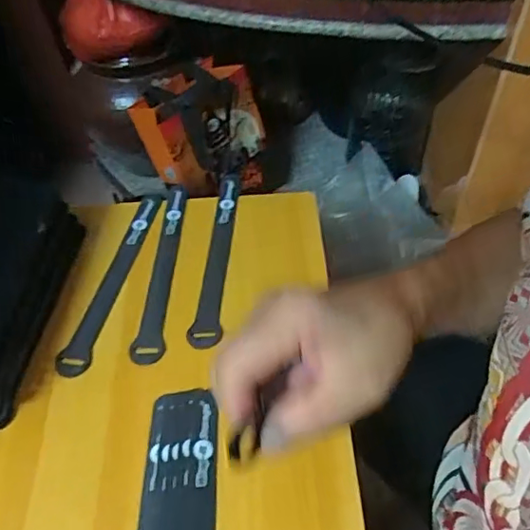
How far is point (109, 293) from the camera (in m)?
0.46
